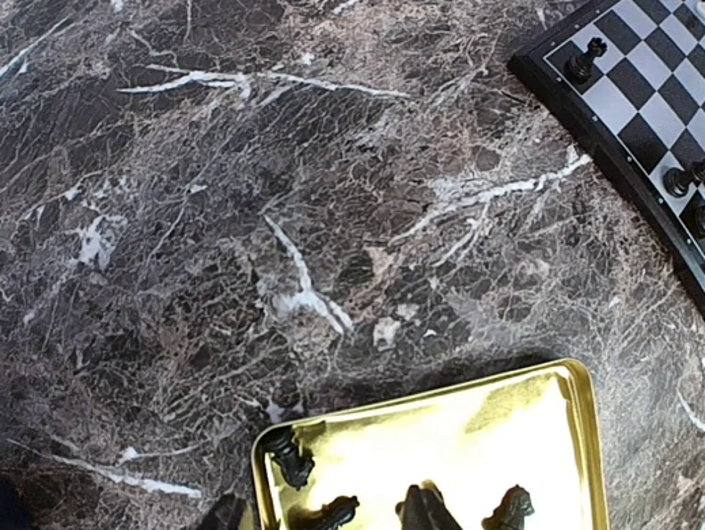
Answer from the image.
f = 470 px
distance from camera to the spot at pixel 234,324?
[1] 22 centimeters
[2] 42 centimeters

1

The spot at pixel 601,457 — depth?
[1] 21 centimeters
[2] 64 centimeters
[3] 36 centimeters

1

Identify whichever of the spot at pixel 99,382 and the spot at pixel 567,219 lies farther from the camera.
[1] the spot at pixel 99,382
[2] the spot at pixel 567,219

2

